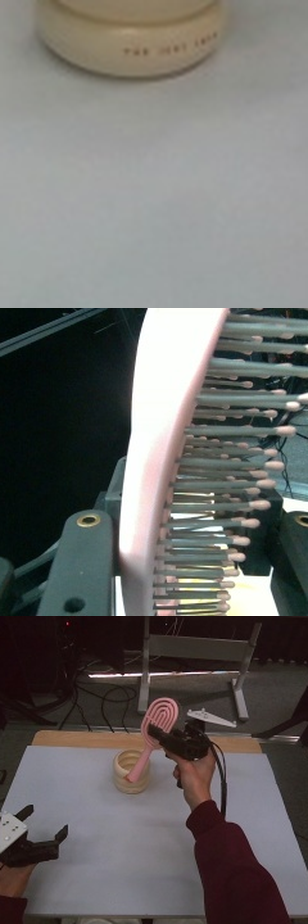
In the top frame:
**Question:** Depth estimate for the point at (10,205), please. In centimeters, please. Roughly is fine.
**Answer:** About 27 centimeters from the camera.

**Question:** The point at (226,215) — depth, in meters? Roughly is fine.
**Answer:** 0.28 meters.

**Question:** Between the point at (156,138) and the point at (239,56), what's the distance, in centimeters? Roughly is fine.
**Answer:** Roughly 9 centimeters in a straight line.

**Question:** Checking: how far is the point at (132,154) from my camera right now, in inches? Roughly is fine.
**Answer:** It's roughly 12 inches from the lens.

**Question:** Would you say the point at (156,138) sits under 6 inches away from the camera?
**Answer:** nope

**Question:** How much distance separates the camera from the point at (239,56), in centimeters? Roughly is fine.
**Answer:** Maybe 37 centimeters.

